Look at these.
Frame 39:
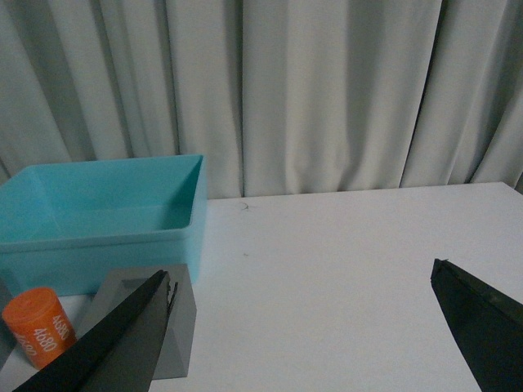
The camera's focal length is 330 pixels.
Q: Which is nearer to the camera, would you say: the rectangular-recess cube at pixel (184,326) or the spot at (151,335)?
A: the spot at (151,335)
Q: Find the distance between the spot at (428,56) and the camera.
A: 50.6cm
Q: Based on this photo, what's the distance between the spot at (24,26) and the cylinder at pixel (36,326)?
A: 44.2cm
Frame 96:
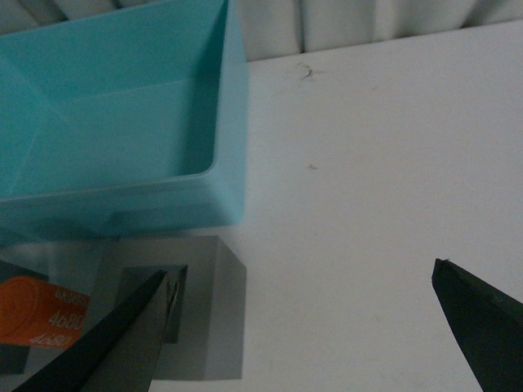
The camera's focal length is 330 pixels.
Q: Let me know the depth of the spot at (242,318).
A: 27.1cm
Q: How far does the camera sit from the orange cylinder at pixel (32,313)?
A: 22.5cm
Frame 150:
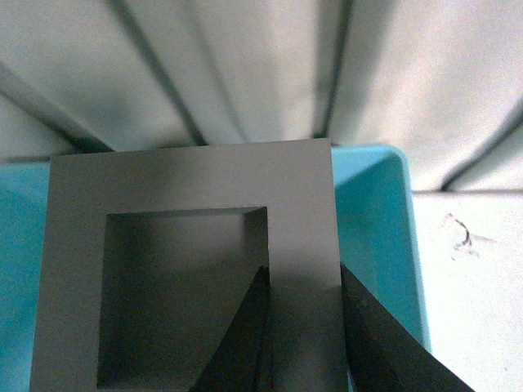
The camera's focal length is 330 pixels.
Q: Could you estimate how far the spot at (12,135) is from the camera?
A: 23.9cm
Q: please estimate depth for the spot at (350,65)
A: 14.7cm
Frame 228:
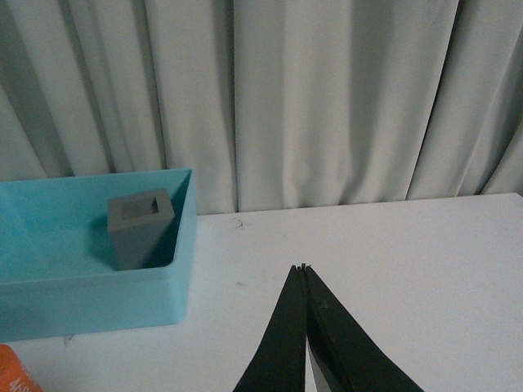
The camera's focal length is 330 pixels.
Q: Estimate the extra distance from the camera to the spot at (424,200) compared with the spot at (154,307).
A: 24.3cm
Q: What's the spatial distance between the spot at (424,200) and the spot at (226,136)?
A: 39.6cm
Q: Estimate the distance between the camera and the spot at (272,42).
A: 41.8cm
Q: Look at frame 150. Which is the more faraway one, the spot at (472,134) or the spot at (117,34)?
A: the spot at (472,134)
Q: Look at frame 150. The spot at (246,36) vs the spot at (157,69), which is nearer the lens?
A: the spot at (246,36)
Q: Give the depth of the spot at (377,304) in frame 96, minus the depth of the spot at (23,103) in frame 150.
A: 4.7cm
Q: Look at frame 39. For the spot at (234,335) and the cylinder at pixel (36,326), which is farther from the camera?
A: the spot at (234,335)
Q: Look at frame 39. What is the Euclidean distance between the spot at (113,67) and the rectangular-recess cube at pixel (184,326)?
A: 42.3cm
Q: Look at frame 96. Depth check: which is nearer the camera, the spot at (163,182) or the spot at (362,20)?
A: the spot at (163,182)
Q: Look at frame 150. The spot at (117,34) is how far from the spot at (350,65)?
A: 10.9cm
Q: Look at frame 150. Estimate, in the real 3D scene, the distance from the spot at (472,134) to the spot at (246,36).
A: 15.6cm
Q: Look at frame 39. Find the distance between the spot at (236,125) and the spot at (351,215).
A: 26.4cm
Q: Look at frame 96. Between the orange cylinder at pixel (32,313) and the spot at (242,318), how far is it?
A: 15.2cm
